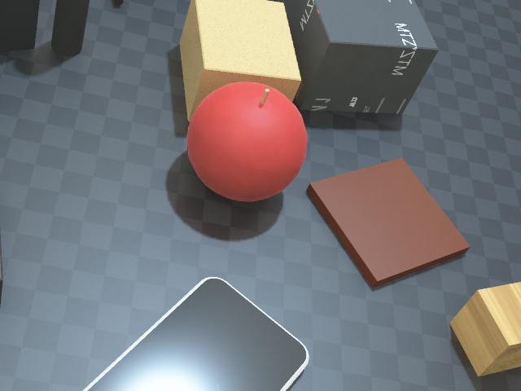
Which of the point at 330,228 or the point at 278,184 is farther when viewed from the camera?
the point at 330,228

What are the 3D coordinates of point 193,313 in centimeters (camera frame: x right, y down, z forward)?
(-3.6, 6.4, 46.4)

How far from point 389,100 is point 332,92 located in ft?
0.156

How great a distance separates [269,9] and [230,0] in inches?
1.06

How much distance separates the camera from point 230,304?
475mm

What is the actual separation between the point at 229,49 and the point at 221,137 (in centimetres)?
8.5

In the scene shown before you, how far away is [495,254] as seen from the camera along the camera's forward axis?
56.8 cm

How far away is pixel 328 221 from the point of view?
0.544 m

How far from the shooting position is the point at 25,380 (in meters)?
0.423

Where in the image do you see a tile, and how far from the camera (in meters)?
(387, 221), 0.549 meters

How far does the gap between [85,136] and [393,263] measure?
0.676ft

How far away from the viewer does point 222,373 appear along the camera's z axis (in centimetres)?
44.6

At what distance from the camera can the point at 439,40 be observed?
70.5cm

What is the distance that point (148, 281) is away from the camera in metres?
0.479

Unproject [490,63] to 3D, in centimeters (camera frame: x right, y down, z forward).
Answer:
(18.9, -10.8, 70.5)

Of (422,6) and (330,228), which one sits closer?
(330,228)

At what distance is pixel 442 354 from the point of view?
0.504 m

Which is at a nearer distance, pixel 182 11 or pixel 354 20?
pixel 354 20
